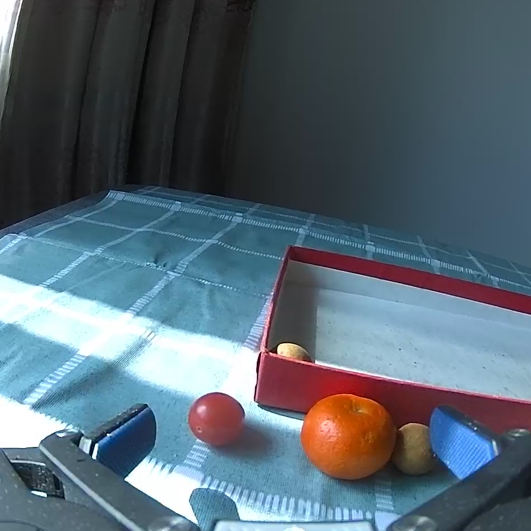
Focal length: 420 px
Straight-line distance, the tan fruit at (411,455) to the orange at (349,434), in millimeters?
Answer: 37 mm
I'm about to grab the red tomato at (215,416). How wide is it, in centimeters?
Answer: 2.5 cm
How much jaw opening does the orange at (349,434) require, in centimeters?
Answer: 4.3 cm
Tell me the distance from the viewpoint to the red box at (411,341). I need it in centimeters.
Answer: 32.0 cm
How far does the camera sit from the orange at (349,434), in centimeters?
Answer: 17.5 cm
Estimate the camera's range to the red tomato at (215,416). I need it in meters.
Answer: 0.184 m
